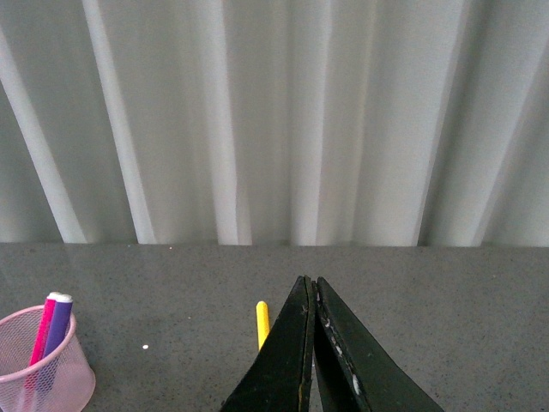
**Question:** Find the real distance, not the image one, between point (x=250, y=282) and point (x=212, y=58).
**Answer:** 340 mm.

**Question:** Report the depth value at point (x=319, y=215).
**Answer:** 600 mm.

**Question:** Give me the depth of point (x=49, y=38).
**Answer:** 488 mm.

**Question:** For point (x=23, y=330) and point (x=250, y=282), which is farther from the camera?
**Answer:** Point (x=250, y=282).

**Question:** What's the z-distance of point (x=371, y=257) from the camera?
**Answer:** 605 mm.

